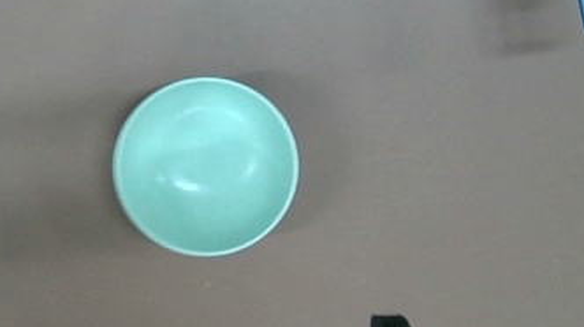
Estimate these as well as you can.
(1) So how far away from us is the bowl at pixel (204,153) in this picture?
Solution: 54.6 centimeters
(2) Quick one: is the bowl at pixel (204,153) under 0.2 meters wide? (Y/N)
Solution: Y
